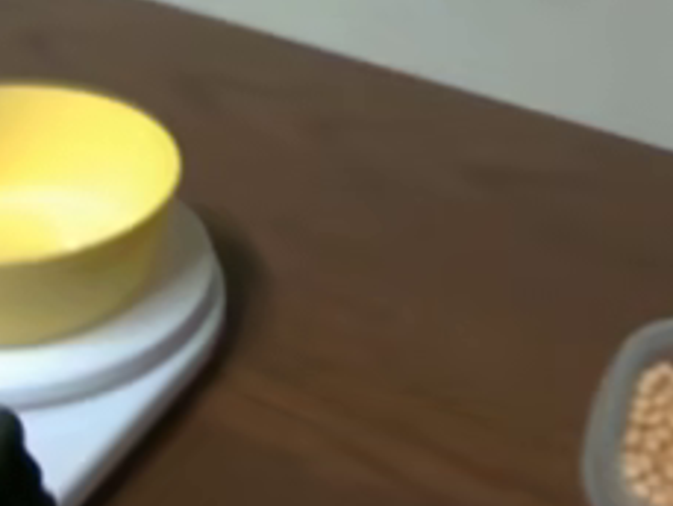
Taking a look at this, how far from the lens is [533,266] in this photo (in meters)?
0.476

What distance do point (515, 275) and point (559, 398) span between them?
86 millimetres

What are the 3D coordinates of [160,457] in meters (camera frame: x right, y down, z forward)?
(-0.061, 0.072, 0.366)

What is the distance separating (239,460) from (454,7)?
369 millimetres

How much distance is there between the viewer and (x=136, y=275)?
0.360 metres

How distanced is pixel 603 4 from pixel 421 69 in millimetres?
137

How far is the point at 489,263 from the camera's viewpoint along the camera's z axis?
47.7cm

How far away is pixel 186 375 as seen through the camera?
377mm

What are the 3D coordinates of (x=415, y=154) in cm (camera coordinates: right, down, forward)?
(4.8, -5.8, 56.0)

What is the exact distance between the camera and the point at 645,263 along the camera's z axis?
19.12 inches

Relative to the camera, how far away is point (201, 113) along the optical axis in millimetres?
578

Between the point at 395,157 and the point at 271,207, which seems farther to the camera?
the point at 395,157

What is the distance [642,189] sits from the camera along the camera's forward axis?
21.62 inches

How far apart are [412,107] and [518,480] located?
1.005 ft

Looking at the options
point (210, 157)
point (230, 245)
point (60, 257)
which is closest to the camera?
point (60, 257)

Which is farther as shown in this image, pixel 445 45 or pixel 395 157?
pixel 445 45

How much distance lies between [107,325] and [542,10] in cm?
36.8

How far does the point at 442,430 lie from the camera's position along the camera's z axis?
1.256 ft

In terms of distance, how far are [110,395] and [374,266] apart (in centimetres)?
15.4

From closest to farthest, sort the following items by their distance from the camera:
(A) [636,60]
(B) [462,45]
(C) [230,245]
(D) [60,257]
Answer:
(D) [60,257] → (C) [230,245] → (A) [636,60] → (B) [462,45]

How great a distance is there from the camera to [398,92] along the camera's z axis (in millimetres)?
625

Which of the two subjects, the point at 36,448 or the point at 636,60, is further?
the point at 636,60

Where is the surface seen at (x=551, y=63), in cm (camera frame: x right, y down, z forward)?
(14.3, -12.6, 61.6)
